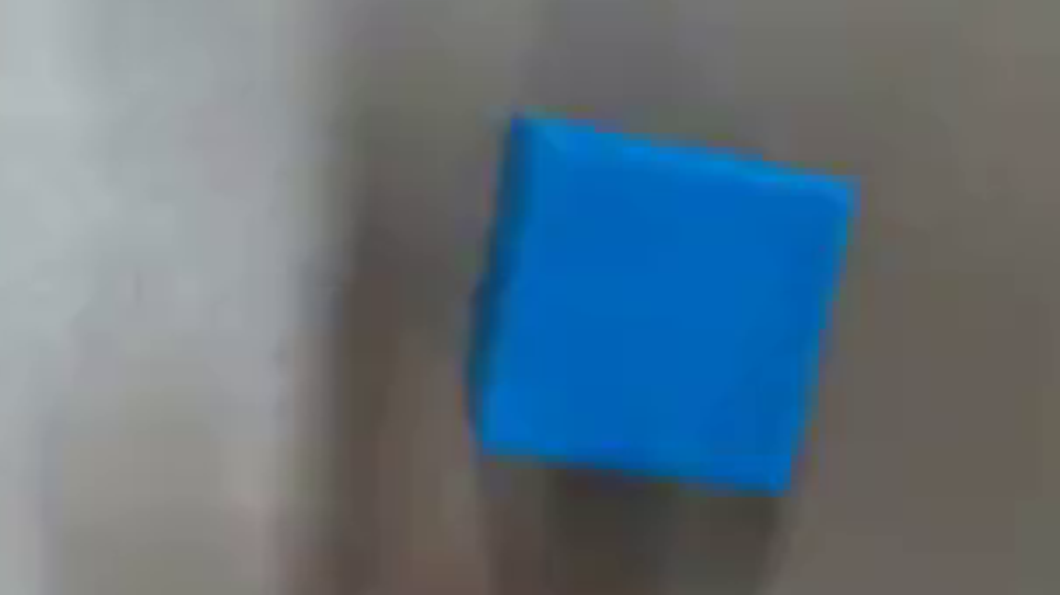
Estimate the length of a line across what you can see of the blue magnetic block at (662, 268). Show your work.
Actual span ≈ 3.6 cm
Endpoints: (624, 475), (686, 145)
Span in pixels = √((686 − 624)² + (475 − 145)²) = 336 px
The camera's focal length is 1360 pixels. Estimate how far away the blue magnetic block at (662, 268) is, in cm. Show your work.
Distance = focal length × actual span ÷ span in pixels = 1360 × 3.6 ÷ 336 = 14.6 cm
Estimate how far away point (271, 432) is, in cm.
17.6
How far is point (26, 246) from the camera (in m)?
0.167
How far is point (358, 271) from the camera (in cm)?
17.2
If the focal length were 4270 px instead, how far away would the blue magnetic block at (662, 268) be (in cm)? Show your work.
Distance = focal length × actual span ÷ span in pixels = 4270 × 3.6 ÷ 336 = 45.8 cm
